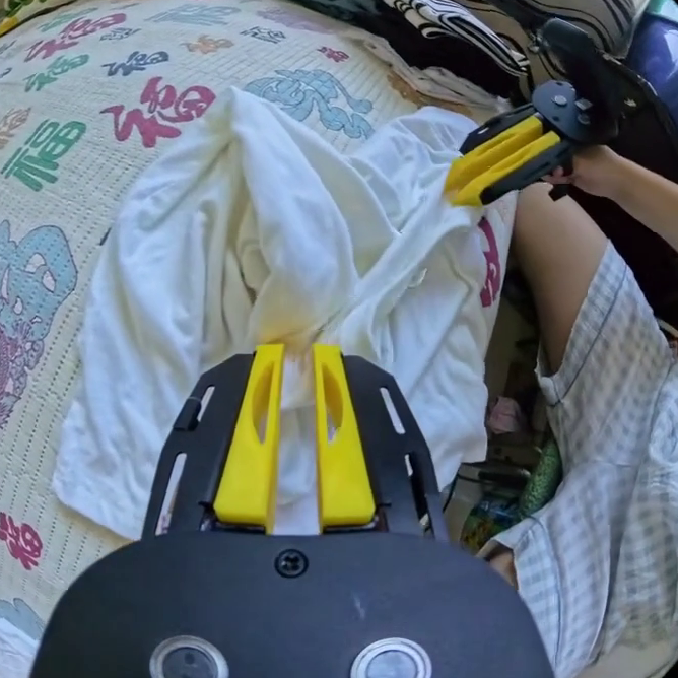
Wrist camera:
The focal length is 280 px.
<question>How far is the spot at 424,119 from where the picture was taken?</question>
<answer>329 mm.</answer>
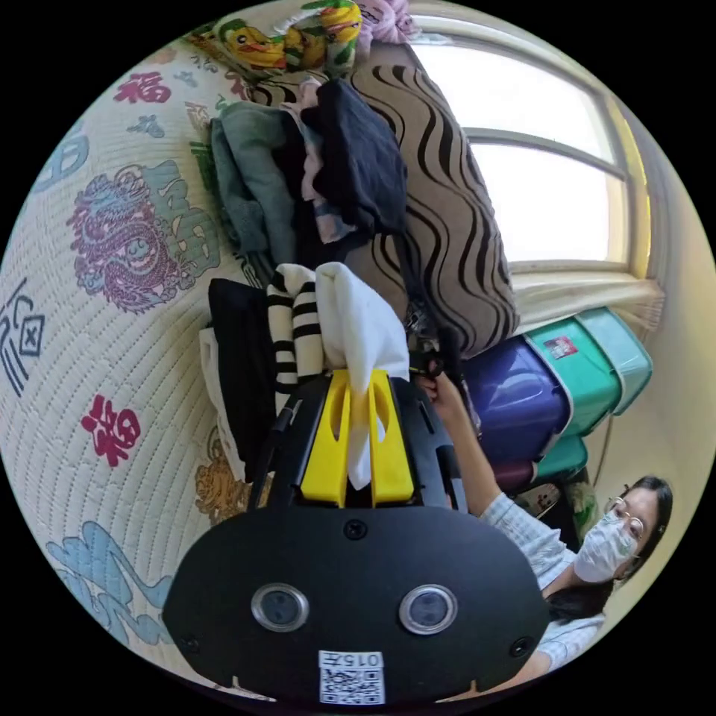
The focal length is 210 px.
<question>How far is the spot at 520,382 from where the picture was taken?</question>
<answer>661 mm.</answer>
